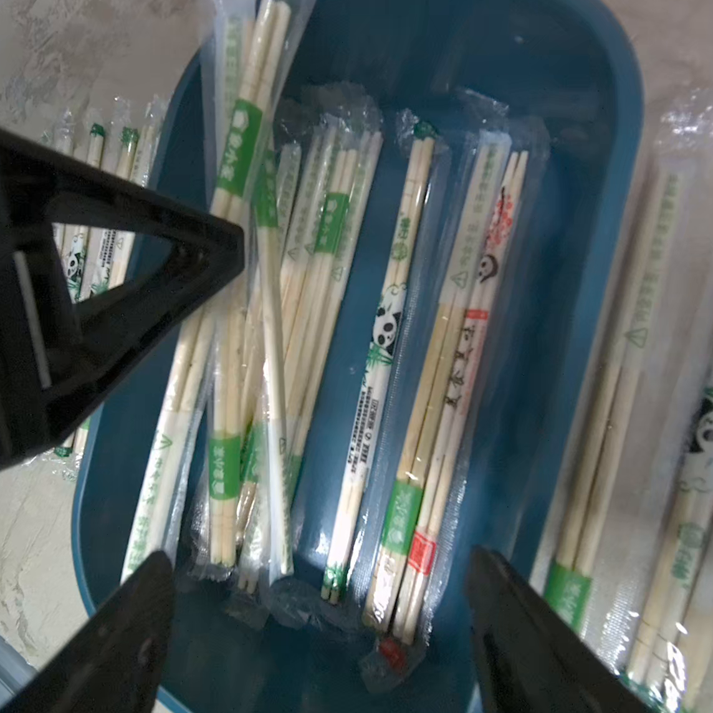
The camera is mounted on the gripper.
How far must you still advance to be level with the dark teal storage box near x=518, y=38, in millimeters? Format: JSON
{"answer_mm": 101}
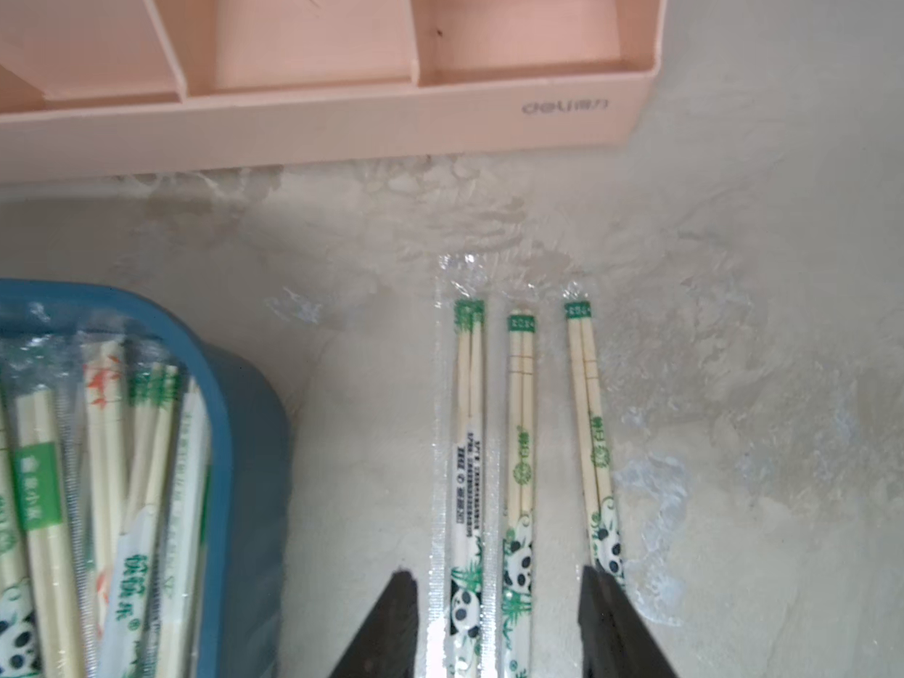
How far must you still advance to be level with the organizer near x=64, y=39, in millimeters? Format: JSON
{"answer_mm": 136}
